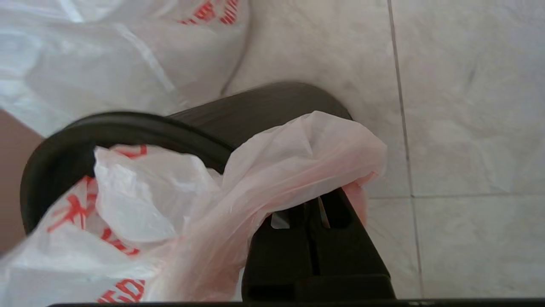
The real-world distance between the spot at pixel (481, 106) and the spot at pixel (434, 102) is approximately 4.7 centimetres.
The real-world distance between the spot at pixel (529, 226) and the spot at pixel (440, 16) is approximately 26.6 centimetres.
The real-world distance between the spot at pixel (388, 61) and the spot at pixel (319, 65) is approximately 8.7 centimetres.
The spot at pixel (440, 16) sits 29.9 centimetres from the camera.
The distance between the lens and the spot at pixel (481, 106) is 30.7 centimetres.
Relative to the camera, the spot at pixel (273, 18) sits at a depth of 37.3 centimetres.
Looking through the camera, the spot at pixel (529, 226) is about 32.1 centimetres away.
